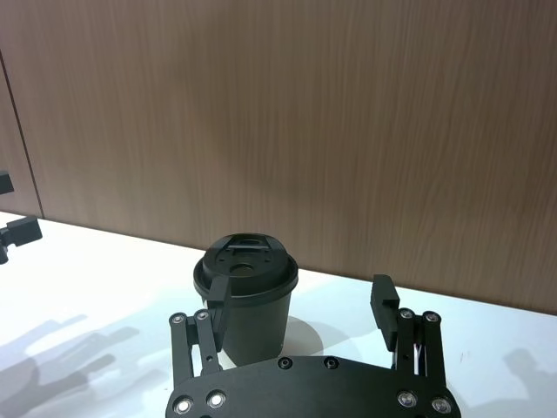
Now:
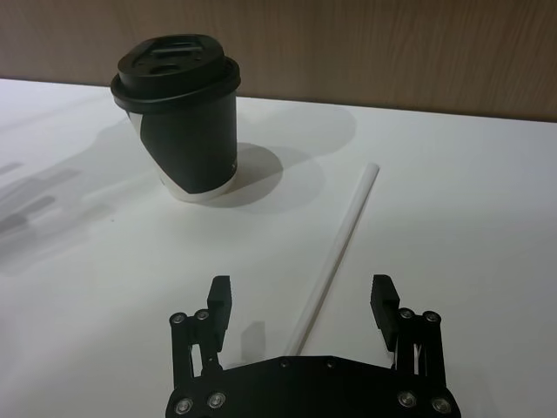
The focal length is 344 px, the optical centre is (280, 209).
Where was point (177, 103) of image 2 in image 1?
[250, 299]
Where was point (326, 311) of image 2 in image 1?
out of view
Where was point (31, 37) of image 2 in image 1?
[115, 202]
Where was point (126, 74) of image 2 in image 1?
[211, 270]
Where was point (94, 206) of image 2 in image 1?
[150, 371]
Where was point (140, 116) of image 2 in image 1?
hidden
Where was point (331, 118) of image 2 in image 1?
[364, 296]
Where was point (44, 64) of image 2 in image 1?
[118, 221]
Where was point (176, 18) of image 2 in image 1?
[237, 202]
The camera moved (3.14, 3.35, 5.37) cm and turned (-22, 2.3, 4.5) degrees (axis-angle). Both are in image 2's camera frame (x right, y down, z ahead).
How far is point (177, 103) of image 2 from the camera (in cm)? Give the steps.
Match in image 1: (250, 299)
Lens distortion: small
Without the rotation = (250, 299) rotated by (22, -2.3, -4.5) degrees = (239, 167)
Parallax in y = 167 − 103 = 64 px
Pixels from centre = 167 − 209 = -42 px
Depth = (focal length × move down − pixels from centre × move ahead) / parallax = (344 × 3.35 − (-42) × 5.37) / 64 = (1152.4 − (-225.54)) / 64 = 1377.94 / 64 = 21.5 cm
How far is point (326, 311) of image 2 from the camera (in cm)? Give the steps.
Match in image 1: out of view, so can't triangulate
Depth ≈ 20.8 cm
